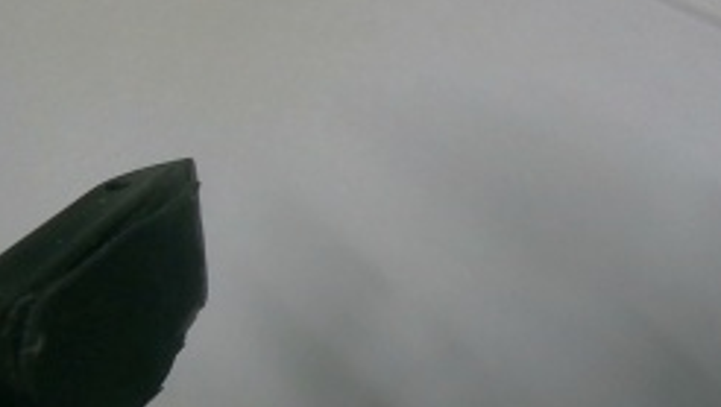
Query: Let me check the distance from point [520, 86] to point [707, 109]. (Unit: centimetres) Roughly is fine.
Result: They're about 5 centimetres apart.
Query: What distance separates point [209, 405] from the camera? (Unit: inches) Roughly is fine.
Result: The camera is 5 inches from point [209, 405].
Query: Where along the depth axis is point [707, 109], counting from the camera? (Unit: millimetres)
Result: 140 millimetres or so.
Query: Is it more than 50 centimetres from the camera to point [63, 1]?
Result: no
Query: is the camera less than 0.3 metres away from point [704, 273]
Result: yes
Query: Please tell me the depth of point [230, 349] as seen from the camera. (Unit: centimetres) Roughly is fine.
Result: Estimated at 14 centimetres.
